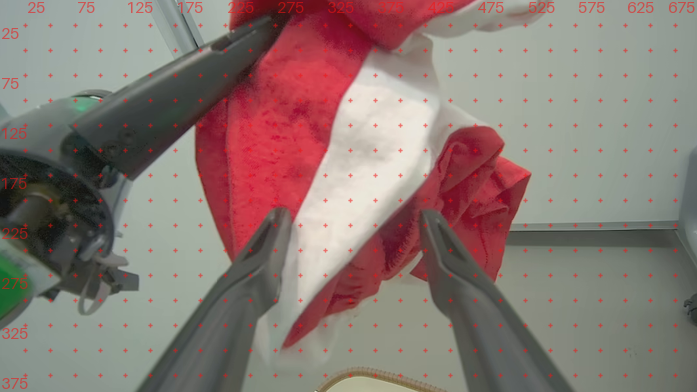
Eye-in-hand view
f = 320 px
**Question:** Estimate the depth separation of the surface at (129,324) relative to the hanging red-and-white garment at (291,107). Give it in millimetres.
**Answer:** 487 millimeters

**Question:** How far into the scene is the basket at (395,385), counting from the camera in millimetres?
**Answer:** 437 millimeters

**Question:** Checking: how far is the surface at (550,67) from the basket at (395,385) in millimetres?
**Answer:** 564 millimeters

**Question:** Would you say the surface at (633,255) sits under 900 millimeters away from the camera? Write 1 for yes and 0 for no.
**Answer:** 1

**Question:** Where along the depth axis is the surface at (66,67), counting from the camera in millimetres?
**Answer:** 521 millimeters

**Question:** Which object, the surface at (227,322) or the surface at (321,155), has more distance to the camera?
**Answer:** the surface at (321,155)

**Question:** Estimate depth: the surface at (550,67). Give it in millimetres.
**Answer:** 543 millimeters

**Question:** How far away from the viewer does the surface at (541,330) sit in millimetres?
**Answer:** 572 millimeters

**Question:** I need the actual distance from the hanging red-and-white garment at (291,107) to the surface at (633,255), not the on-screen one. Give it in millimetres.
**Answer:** 805 millimeters

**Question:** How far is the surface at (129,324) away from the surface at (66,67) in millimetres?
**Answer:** 481 millimeters

